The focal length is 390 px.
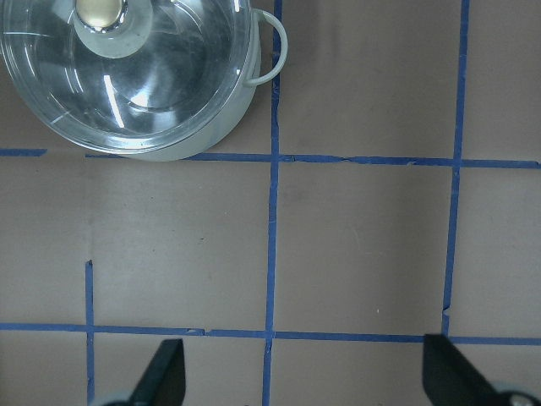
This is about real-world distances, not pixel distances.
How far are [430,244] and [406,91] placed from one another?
0.201m

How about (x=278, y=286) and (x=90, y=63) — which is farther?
(x=278, y=286)

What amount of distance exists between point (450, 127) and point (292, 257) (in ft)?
0.871

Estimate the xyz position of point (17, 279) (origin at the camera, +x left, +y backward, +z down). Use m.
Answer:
(0.348, -0.535, 0.104)

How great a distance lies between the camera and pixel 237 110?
0.429m

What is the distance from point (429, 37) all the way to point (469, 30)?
5.1 cm

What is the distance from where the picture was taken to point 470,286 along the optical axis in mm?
523

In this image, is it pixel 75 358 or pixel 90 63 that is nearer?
pixel 90 63

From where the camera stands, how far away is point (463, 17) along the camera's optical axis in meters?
0.495

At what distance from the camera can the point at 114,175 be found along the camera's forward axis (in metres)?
0.520

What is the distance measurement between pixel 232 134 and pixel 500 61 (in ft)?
1.167

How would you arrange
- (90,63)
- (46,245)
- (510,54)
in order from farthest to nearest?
(46,245), (510,54), (90,63)

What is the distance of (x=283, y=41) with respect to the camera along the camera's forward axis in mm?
384

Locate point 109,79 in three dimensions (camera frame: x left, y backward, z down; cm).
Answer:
(17.2, -41.5, -13.1)

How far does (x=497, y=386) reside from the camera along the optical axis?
53.4 centimetres

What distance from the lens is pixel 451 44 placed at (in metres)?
0.498

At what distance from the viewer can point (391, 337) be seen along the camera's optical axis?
0.531 meters

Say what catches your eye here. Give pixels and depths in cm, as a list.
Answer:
- pot (195,136): 39.6 cm
